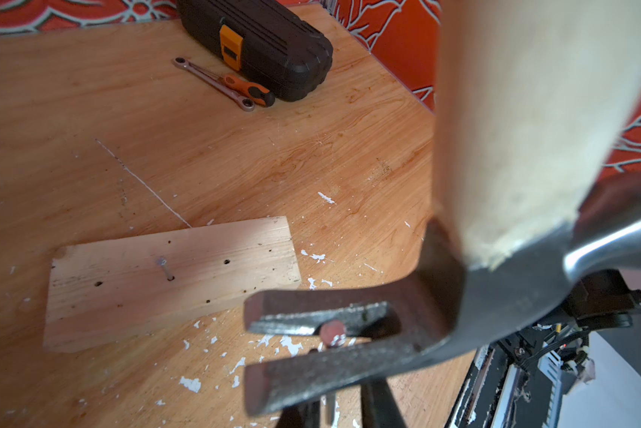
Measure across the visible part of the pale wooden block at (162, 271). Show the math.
Physical size ≈ 8.3 cm
Opposite edges: (153, 234), (175, 323)
Apparent size = √((175 − 153)² + (323 − 234)²) = 92 px
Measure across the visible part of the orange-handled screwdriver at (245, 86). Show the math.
Physical size ≈ 8.8 cm
Opposite edges: (225, 74), (273, 103)
Apparent size = √((273 − 225)² + (103 − 74)²) = 56 px
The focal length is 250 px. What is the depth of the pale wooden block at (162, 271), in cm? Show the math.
Distance from the camera = focal length × physical size ÷ apparent size = 250 × 8.3 ÷ 92 = 22.6 cm
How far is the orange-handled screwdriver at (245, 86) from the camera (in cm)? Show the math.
Distance from the camera = focal length × physical size ÷ apparent size = 250 × 8.8 ÷ 56 = 39.3 cm
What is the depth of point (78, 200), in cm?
27.5
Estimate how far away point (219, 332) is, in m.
0.26
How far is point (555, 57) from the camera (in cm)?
3.3
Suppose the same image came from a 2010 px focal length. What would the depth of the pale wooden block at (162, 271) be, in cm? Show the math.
Distance from the camera = focal length × physical size ÷ apparent size = 2010 × 8.3 ÷ 92 = 181.3 cm
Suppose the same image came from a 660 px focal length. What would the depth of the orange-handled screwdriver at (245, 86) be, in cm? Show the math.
Distance from the camera = focal length × physical size ÷ apparent size = 660 × 8.8 ÷ 56 = 103.7 cm
